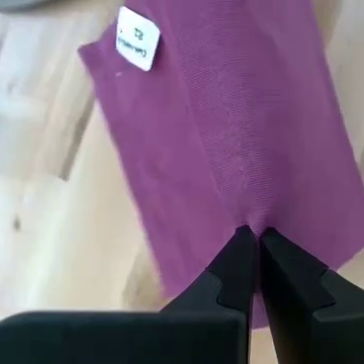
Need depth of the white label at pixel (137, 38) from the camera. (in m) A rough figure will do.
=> 0.26 m, roughly.
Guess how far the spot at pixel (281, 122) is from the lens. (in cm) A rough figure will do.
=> Estimated at 11 cm.
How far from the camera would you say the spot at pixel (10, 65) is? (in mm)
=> Somewhere near 347 mm.
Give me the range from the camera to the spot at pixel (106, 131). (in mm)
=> Around 296 mm.
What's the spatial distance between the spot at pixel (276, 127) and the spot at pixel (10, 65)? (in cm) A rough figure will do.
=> I get 33 cm.
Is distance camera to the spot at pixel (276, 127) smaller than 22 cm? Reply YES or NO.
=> YES.
